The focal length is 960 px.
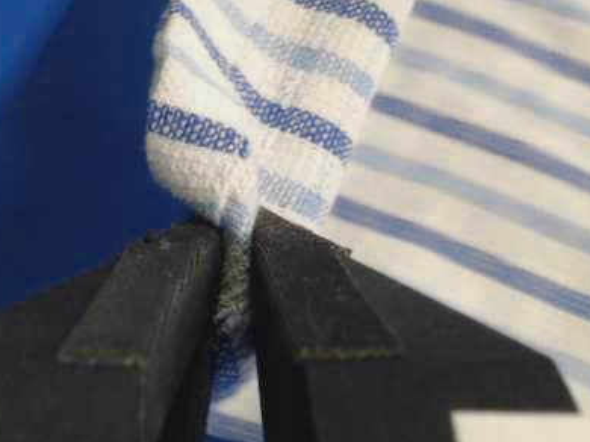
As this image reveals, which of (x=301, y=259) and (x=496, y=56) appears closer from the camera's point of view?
(x=301, y=259)

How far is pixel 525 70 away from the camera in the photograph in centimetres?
22.4

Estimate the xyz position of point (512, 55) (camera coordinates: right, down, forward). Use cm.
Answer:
(5.0, -3.8, 22.5)

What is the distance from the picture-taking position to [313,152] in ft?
0.614

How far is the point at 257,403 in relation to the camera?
7.58 inches

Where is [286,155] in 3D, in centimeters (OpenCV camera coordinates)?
(-0.2, -1.3, 18.7)

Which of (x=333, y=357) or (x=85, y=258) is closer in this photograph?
(x=333, y=357)

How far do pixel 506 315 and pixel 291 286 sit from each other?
10.3 centimetres

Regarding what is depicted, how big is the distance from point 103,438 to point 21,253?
140 millimetres

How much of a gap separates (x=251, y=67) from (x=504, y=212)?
6.6 centimetres

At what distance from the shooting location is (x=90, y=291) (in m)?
0.111

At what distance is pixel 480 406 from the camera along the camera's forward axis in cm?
7.8

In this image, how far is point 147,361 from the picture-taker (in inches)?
3.41

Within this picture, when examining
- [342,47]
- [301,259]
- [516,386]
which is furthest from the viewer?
[342,47]

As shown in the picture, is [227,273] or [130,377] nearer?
[130,377]

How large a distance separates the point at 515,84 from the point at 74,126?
10.1 cm

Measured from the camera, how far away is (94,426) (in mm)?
75

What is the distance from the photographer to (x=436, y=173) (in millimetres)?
214

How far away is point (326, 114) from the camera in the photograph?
0.617 feet

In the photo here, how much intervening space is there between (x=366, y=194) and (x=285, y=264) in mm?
93

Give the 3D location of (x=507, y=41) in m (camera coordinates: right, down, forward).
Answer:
(0.049, -0.042, 0.226)

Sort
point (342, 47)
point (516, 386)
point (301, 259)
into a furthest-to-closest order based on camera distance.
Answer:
point (342, 47)
point (301, 259)
point (516, 386)

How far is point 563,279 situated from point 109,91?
0.108 m
